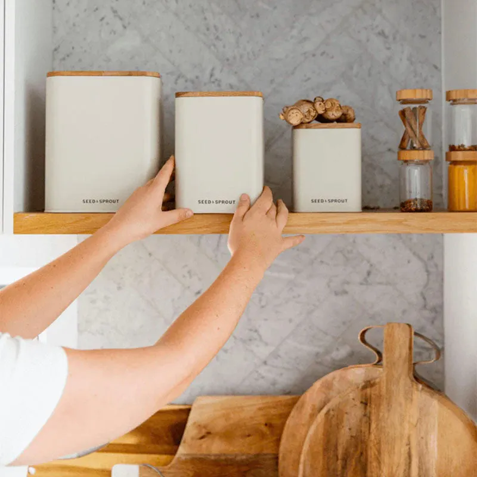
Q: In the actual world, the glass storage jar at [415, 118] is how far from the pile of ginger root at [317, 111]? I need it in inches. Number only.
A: 5.8
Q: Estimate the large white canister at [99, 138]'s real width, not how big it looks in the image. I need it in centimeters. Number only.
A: 17.5
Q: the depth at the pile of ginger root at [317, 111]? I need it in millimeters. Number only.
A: 1338
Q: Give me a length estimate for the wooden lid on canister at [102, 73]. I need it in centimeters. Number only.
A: 16.7
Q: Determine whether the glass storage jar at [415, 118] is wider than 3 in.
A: no
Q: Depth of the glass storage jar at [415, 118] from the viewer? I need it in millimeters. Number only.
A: 1340
